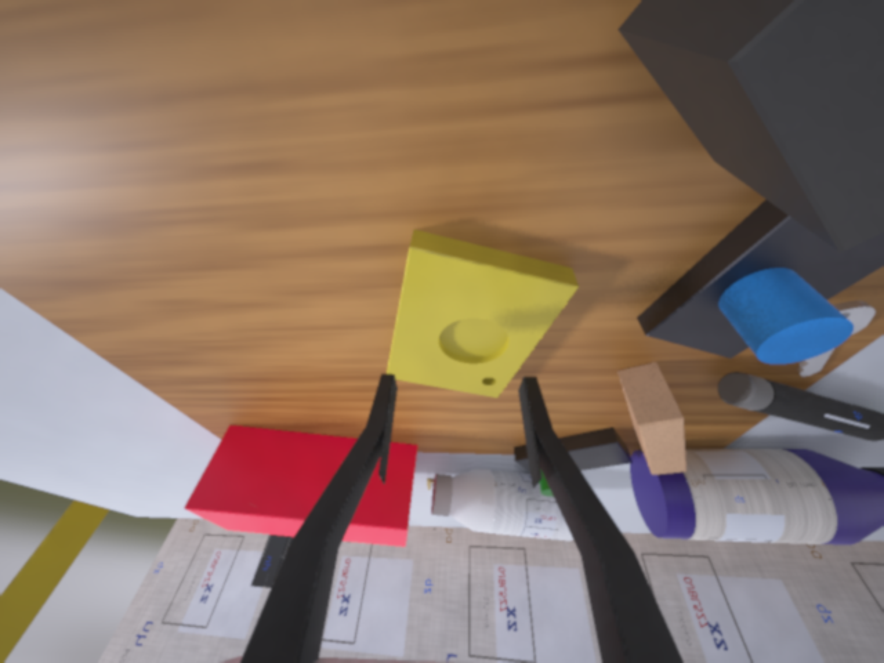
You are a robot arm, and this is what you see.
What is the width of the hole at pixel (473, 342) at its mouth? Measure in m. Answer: 0.029 m
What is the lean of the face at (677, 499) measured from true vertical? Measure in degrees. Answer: 24°
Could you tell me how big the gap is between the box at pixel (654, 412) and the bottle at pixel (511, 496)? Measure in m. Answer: 0.087 m
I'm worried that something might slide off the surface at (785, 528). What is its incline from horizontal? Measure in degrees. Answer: 31°
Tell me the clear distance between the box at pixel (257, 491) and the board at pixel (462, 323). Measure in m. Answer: 0.099 m
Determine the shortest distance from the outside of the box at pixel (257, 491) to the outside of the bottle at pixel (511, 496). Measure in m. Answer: 0.017 m
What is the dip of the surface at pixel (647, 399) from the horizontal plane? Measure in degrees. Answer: 90°
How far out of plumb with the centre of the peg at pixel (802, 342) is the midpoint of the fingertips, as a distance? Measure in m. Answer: 0.100 m
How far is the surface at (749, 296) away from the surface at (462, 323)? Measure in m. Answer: 0.092 m
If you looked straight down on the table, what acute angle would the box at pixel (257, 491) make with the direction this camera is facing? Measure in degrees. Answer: 87°
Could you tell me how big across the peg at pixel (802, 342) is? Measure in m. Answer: 0.020 m
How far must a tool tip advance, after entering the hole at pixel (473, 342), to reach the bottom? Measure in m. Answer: 0.004 m
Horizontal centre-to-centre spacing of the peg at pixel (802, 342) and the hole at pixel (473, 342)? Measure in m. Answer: 0.096 m
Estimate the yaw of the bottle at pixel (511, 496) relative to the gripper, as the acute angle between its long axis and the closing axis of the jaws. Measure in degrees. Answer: 8°
